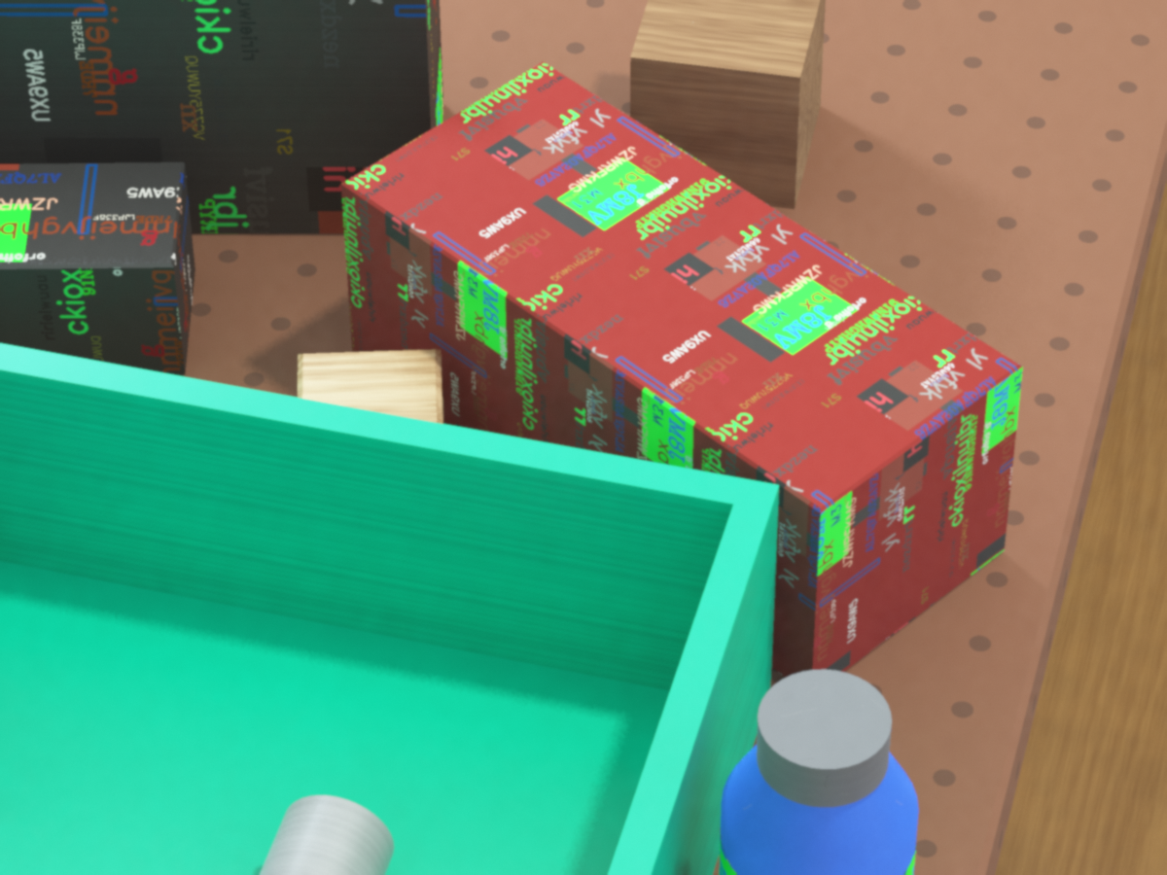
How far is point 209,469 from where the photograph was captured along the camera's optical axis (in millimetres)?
978

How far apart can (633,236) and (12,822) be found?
0.739ft

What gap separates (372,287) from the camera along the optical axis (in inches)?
41.42

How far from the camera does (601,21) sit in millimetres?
1199

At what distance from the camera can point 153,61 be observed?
108.1 cm

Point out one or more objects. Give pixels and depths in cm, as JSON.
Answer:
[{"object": "box", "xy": [690, 347], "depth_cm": 98.7}]

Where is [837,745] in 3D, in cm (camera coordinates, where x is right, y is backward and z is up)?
(5.7, -85.0, -6.8)

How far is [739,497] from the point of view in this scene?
0.94 metres

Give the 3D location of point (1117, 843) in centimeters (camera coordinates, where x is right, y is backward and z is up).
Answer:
(24.3, -174.2, -18.5)

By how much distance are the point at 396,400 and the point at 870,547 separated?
13.6cm

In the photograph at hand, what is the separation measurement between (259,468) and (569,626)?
0.293ft

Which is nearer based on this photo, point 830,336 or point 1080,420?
point 830,336

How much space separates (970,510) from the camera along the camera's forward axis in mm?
1002

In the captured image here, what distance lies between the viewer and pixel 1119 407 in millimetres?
1950

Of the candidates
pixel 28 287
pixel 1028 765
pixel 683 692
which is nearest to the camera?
pixel 683 692

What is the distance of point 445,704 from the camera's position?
3.238 ft

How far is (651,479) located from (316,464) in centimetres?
8.7

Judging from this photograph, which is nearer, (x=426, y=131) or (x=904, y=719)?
(x=904, y=719)
